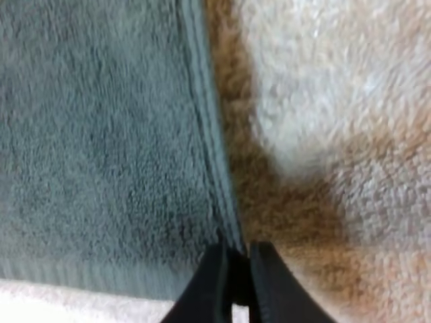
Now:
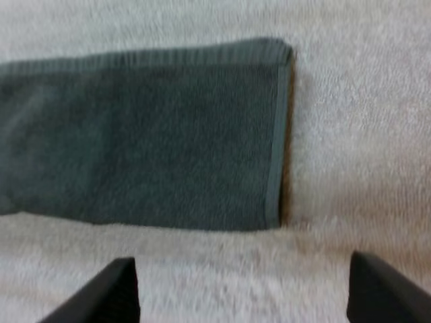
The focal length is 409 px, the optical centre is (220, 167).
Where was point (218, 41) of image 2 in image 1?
out of view
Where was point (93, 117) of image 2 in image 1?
out of view
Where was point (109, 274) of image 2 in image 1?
on the gripper
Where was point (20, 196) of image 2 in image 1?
out of view
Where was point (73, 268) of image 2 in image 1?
out of view
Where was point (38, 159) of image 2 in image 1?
out of view
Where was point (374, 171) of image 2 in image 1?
out of view
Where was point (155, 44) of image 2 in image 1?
out of view
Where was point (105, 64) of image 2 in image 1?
out of view
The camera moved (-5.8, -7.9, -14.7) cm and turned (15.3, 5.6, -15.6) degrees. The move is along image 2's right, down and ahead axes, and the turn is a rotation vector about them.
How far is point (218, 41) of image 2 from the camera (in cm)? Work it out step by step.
Same point in image 1: out of view, so can't triangulate
Estimated depth ≈ 32.1 cm
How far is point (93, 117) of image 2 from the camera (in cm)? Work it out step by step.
Same point in image 1: out of view, so can't triangulate
Estimated depth ≈ 35.5 cm
